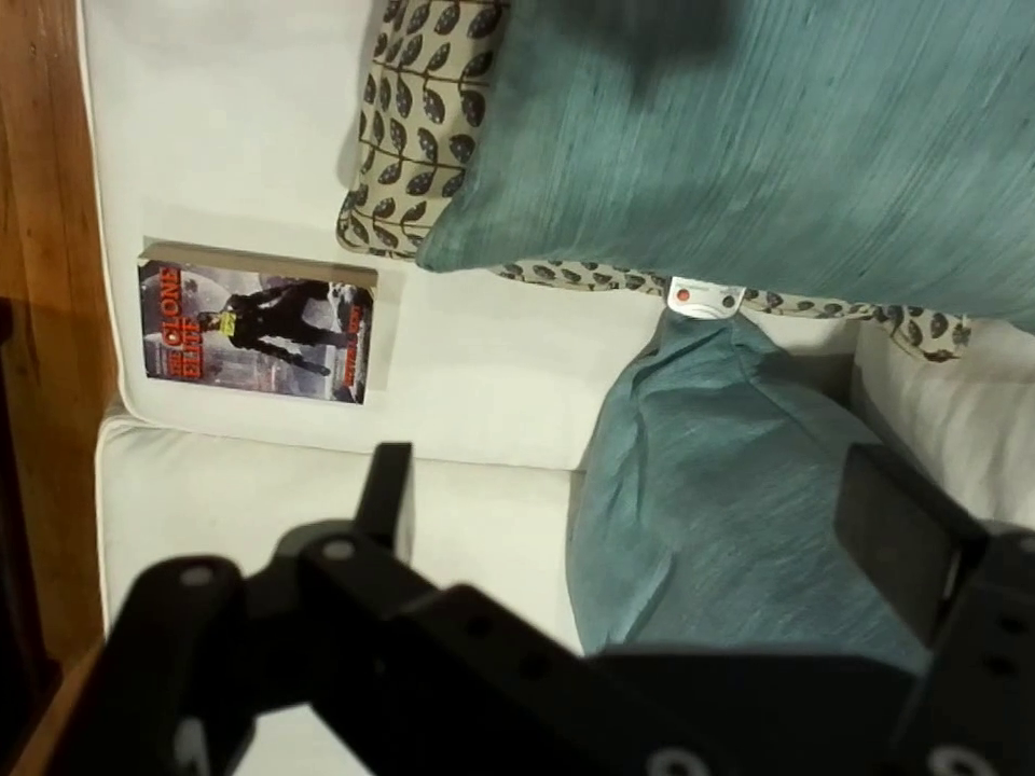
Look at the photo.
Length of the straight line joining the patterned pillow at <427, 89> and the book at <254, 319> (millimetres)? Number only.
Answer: 242
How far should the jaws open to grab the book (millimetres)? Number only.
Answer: 109
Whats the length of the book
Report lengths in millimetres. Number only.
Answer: 170
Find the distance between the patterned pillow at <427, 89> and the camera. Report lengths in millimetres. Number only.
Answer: 438
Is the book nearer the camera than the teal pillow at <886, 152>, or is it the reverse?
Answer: teal pillow
